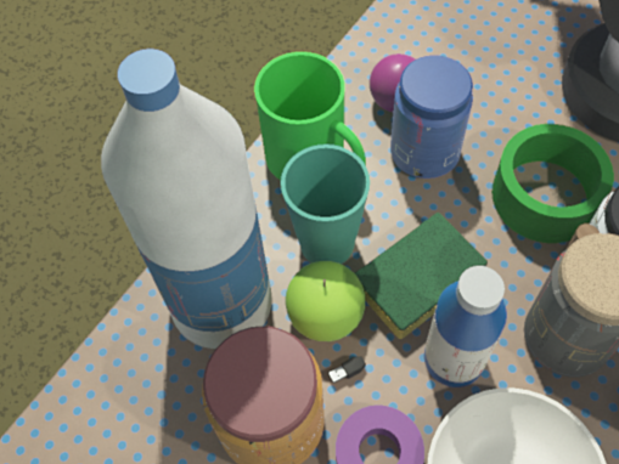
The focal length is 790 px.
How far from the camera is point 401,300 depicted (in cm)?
65.4

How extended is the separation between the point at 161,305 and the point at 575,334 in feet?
1.114

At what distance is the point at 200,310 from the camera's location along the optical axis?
59.2cm

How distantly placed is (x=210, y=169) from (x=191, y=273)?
10.3 centimetres

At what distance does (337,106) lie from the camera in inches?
25.79

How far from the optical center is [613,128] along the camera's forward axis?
2.400 feet

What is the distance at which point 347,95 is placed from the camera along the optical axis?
0.786 m

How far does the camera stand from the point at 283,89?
28.30 inches

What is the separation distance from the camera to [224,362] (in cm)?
54.9

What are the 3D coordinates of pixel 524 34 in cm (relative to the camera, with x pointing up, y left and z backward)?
(20.7, -22.5, -81.5)

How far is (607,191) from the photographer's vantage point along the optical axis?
670 millimetres

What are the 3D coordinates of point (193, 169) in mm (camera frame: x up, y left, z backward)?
(36, 66, -449)

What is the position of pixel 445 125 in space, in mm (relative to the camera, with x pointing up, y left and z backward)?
(89, -114, -658)

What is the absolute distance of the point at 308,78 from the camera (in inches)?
27.96
